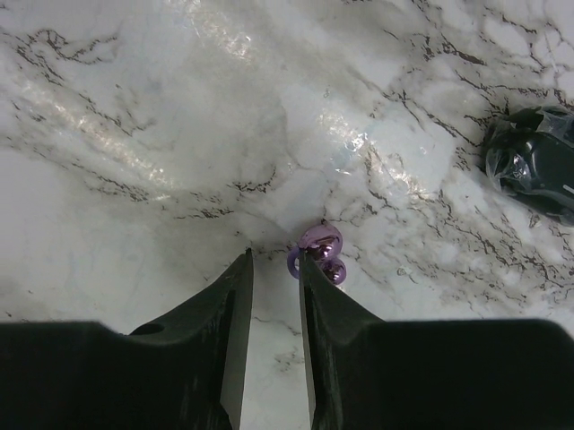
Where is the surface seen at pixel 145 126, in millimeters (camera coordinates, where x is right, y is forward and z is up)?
(-57, 138, 35)

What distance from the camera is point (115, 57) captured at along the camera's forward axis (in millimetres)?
129

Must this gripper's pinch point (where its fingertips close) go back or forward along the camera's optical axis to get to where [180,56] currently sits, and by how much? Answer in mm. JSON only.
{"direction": "back", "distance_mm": 18}

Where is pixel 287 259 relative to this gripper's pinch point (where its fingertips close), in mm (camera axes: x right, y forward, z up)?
(5, 12, 0)

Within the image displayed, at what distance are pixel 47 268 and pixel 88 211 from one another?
33mm

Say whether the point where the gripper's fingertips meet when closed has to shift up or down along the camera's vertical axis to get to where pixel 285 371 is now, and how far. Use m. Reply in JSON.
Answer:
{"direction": "down", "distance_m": 0.061}

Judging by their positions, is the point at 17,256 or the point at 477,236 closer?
the point at 17,256

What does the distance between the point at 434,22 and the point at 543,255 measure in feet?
0.417

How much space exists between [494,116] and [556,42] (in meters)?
0.036

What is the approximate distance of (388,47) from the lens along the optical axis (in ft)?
0.454

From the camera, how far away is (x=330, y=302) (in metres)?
0.094

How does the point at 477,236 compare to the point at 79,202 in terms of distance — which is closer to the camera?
the point at 79,202

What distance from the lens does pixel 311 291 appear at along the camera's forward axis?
10.3 centimetres

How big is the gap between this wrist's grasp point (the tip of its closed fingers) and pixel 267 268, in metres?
0.015

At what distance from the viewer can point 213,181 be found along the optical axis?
0.148 metres

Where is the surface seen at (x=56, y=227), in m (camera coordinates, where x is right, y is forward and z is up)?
(-0.098, 0.146, -0.005)

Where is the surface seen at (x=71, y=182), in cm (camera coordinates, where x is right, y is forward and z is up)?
(-8.8, 14.1, 1.4)

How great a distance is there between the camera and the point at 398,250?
168mm

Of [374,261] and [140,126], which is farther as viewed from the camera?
[374,261]

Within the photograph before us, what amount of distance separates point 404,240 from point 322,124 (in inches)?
2.64

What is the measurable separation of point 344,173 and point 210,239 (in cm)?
6.6

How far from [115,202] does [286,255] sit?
77 mm

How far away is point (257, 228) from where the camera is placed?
156 mm

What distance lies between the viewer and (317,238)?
15.6 centimetres

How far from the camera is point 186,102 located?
5.38 inches
